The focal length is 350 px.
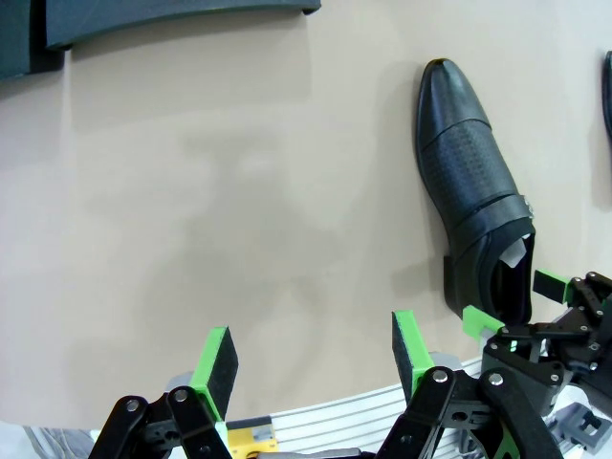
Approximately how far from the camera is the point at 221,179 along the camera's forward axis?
288mm

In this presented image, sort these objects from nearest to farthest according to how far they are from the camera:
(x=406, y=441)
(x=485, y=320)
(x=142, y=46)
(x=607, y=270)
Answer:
(x=406, y=441), (x=485, y=320), (x=142, y=46), (x=607, y=270)

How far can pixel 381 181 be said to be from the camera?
320 mm

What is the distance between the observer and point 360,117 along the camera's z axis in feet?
0.998

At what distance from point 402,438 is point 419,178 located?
28.9 centimetres

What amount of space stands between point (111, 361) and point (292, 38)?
35.6 cm

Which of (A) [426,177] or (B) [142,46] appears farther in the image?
(A) [426,177]

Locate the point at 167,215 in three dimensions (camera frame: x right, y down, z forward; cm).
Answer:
(-12.1, -1.7, 28.4)

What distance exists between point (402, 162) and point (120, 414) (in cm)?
30.6

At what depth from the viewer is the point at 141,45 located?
24.9 cm

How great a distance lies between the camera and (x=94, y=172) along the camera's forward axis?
0.262 meters

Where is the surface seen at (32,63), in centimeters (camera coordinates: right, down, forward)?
(-21.3, -13.3, 18.2)

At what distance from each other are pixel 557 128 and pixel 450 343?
0.316 meters

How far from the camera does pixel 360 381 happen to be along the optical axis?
0.359 m

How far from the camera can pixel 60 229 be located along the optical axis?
263 millimetres

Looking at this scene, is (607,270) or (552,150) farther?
(607,270)

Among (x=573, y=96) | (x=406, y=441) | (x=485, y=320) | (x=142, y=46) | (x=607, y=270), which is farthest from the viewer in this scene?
(x=607, y=270)

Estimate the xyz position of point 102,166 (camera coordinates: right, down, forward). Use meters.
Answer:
(-0.179, -0.060, 0.263)

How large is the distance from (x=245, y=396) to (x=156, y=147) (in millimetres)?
259

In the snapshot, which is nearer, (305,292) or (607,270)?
(305,292)

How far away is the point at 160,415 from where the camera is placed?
0.297 ft

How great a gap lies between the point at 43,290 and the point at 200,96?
0.240m

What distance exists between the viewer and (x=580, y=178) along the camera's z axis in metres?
0.387
